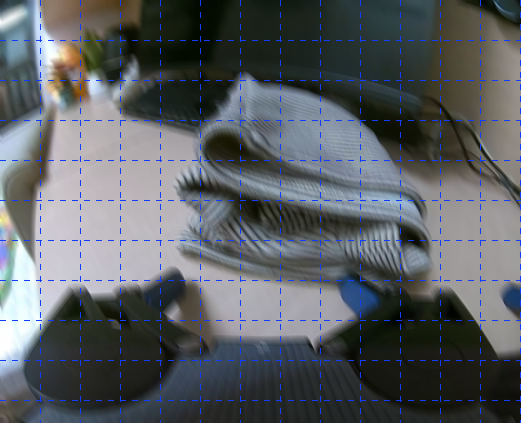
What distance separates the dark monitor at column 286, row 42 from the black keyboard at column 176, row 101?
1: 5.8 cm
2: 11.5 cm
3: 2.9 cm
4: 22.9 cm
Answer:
4
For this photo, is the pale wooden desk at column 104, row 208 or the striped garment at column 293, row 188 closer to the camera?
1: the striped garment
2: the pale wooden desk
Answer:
1
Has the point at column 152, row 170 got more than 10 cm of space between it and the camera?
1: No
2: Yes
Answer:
2
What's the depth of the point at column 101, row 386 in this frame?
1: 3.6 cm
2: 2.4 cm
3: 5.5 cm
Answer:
1
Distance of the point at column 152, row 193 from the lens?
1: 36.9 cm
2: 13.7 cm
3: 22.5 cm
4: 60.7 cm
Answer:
3
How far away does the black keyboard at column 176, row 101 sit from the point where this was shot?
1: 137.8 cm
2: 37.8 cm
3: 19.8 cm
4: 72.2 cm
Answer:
2
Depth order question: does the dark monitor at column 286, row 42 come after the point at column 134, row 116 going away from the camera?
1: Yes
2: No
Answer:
2
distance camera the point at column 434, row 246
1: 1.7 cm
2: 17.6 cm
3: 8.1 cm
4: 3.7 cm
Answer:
2
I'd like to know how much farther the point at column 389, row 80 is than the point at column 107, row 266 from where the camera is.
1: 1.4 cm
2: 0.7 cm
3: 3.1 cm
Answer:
3
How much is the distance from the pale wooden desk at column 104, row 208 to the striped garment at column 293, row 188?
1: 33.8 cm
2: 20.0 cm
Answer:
2
